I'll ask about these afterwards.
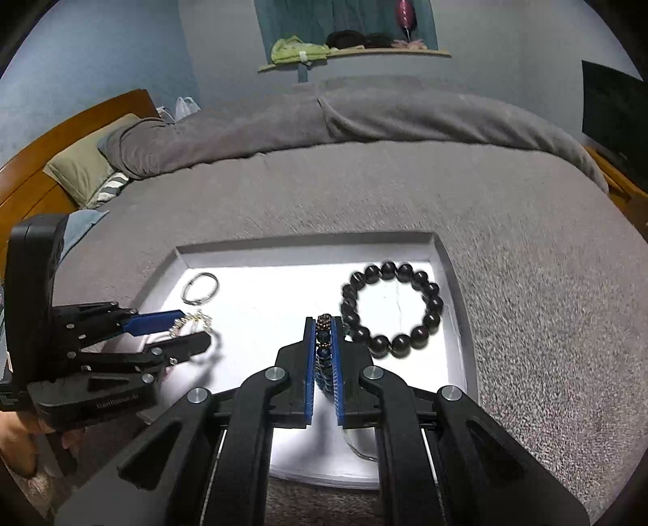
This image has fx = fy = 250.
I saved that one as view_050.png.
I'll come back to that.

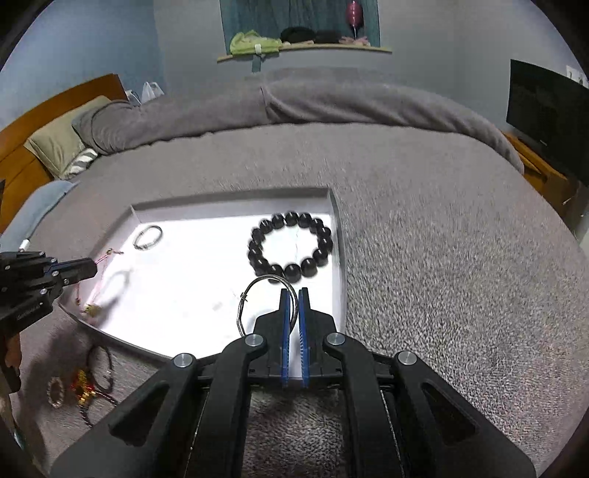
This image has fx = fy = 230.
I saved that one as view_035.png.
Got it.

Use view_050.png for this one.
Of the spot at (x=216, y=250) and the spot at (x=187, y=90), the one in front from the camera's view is the spot at (x=216, y=250).
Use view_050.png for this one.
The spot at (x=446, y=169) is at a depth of 36.1 cm.
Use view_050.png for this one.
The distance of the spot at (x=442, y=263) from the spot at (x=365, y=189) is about 19.6 cm.
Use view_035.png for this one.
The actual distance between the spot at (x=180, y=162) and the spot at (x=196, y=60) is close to 205.9 cm.
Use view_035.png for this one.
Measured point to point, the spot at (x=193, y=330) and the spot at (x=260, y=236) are 11.1 cm apart.
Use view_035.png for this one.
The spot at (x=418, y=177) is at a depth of 30.1 cm.
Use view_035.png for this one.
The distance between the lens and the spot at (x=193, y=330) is 16.6 cm.
